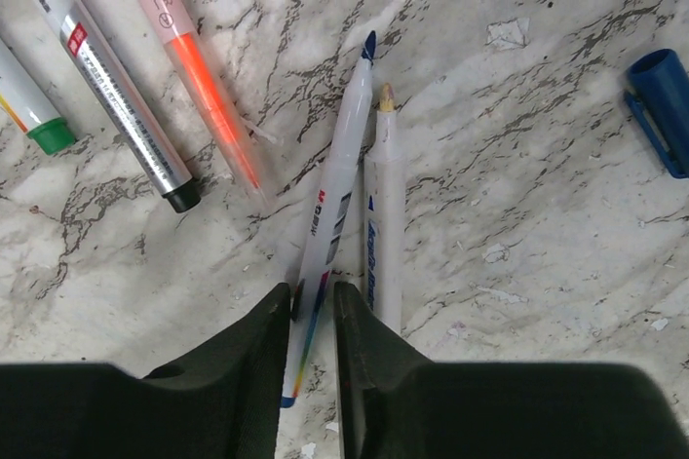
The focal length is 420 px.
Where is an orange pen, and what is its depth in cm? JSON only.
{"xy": [209, 88], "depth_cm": 11.5}
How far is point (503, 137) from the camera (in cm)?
12.8
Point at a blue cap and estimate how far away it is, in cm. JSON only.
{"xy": [679, 115], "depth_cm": 11.5}
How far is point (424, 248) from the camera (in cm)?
14.4
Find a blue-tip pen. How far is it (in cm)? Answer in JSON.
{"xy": [334, 195], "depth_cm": 13.0}
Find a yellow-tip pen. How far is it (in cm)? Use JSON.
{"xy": [386, 215], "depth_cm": 13.0}
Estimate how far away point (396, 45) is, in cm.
11.7
